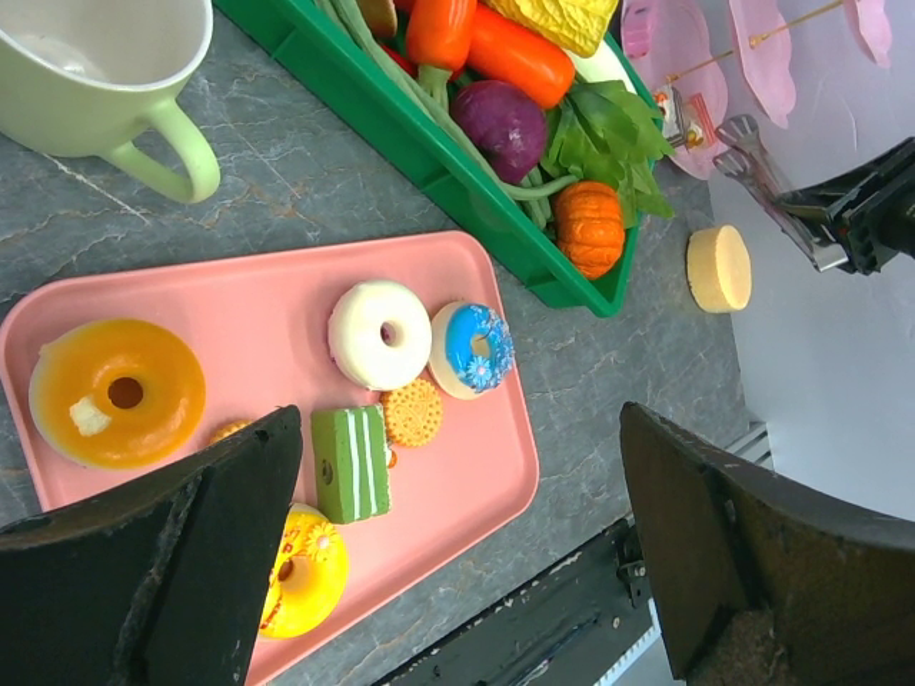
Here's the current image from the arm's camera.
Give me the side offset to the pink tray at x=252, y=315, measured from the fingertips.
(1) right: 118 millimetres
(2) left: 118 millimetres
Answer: 2
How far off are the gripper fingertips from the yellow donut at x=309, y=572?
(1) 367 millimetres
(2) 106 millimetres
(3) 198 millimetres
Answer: 3
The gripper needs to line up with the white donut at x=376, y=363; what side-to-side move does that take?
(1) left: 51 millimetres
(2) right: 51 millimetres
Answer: 1
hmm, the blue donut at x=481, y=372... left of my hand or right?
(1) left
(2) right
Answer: 2
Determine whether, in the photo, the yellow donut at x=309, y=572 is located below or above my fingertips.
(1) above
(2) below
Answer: 2
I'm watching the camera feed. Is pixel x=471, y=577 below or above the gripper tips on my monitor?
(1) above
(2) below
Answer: 2
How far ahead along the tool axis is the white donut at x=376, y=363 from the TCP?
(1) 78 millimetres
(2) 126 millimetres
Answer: 2
